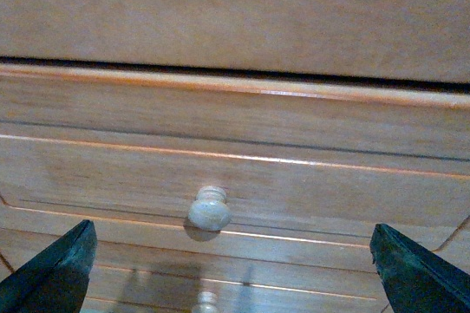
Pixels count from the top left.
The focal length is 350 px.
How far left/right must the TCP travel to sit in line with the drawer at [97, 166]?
My estimate is 0.065 meters to the left.
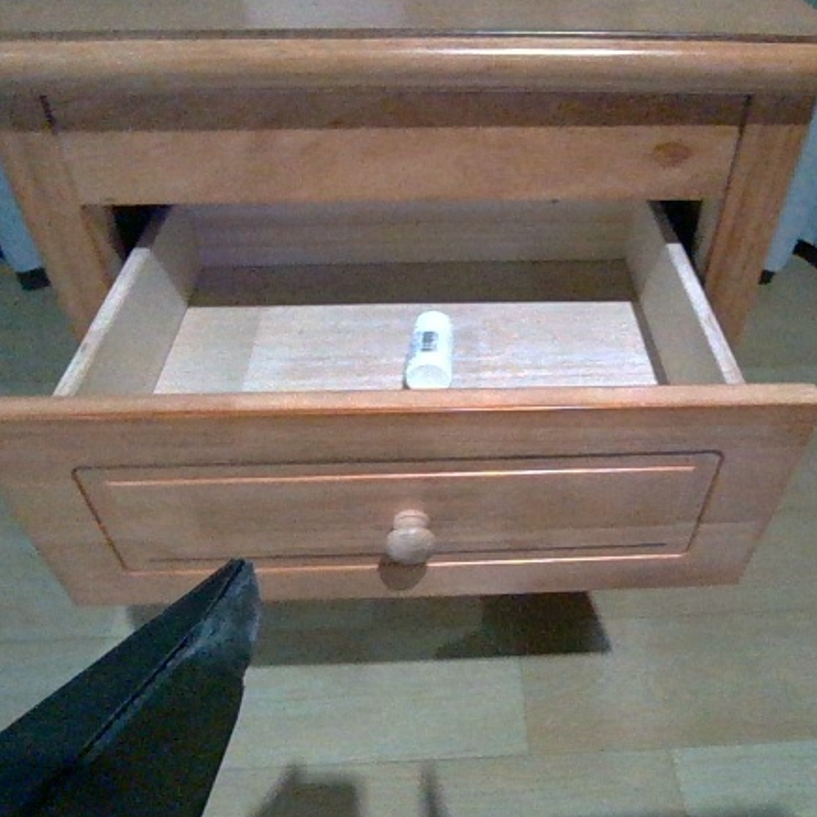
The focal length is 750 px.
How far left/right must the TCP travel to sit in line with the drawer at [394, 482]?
My estimate is 0.050 meters to the left.
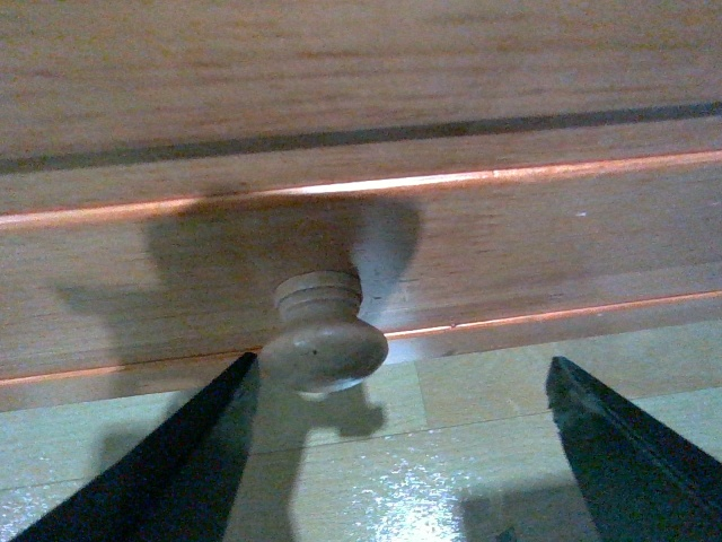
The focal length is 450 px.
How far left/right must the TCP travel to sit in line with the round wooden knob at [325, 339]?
My estimate is 0.015 meters to the left.
